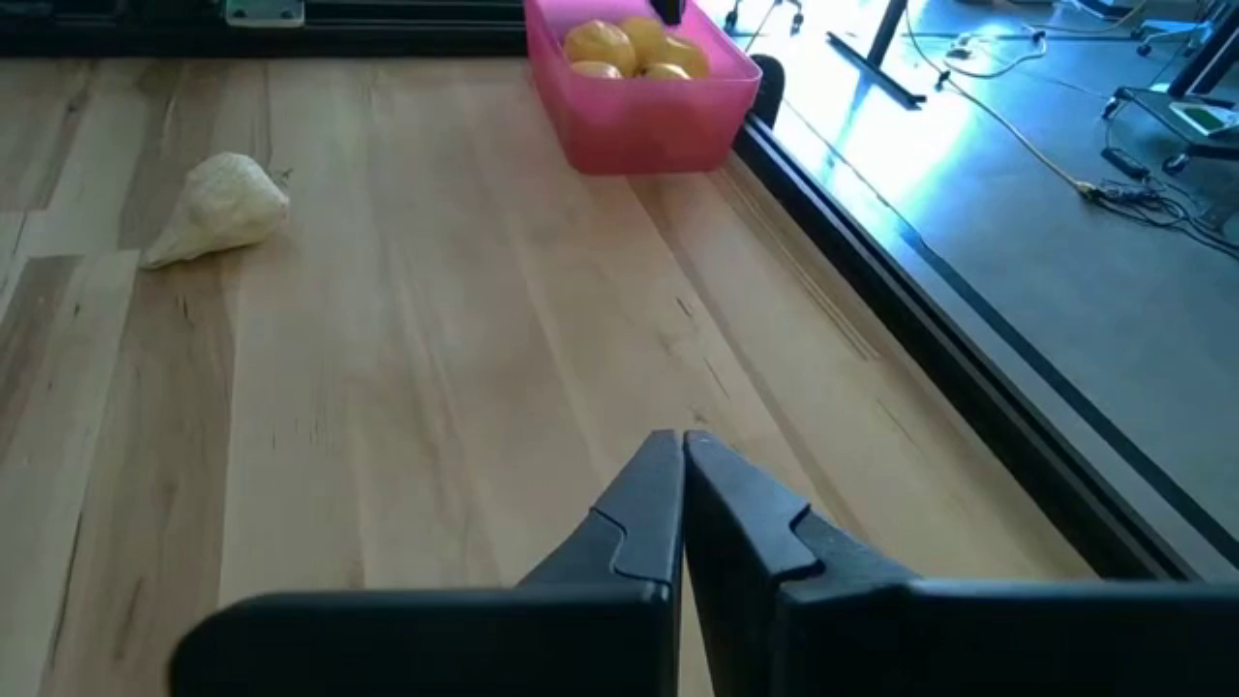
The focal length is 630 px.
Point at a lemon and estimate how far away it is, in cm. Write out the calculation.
Position in the image: (595, 41)
Opposite edges: (568, 36), (634, 53)
Size in pixels = sqrt((634 - 568)^2 + (53 - 36)^2) = 68 px
True size: about 4.8 cm
Depth = focal length * true size / size in pixels = 630 * 4.8 / 68 = 44.5 cm
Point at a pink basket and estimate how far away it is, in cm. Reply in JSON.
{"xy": [639, 126], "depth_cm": 38.9}
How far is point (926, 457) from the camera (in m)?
0.286
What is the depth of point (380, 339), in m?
0.288
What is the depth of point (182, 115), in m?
0.391
